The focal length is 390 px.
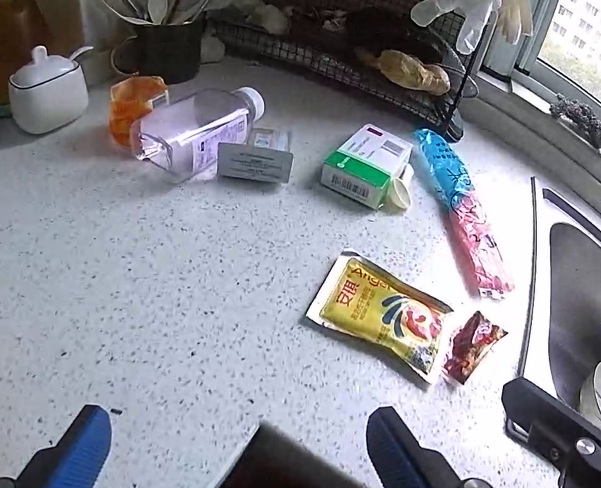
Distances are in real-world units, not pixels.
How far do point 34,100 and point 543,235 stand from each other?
598 millimetres

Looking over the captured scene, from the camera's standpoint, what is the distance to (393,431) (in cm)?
9.6

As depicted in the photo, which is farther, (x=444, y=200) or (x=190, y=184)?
(x=444, y=200)

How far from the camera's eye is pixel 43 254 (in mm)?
250

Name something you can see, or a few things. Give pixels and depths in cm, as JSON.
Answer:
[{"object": "small red sachet", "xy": [473, 345], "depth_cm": 26.1}, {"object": "yellow packet", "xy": [381, 317], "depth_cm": 26.6}, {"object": "orange wrapper", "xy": [133, 107], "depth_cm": 31.9}]

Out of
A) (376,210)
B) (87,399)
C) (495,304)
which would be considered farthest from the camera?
(376,210)

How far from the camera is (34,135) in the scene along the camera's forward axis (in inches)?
13.93

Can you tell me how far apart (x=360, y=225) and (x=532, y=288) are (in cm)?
18.9

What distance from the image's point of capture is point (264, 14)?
1.619 feet

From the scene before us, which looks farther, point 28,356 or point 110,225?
point 110,225

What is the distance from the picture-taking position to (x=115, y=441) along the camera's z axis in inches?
6.91

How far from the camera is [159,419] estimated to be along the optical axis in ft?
0.627

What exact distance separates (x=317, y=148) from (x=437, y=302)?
20.8cm

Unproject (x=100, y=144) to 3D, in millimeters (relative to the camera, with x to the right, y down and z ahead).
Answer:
(-201, -112, 354)

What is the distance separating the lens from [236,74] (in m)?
0.513

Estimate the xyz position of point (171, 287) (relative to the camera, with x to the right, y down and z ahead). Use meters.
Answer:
(-0.089, 0.029, 0.253)

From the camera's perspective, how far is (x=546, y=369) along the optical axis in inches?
10.96

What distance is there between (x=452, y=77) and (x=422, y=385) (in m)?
0.407
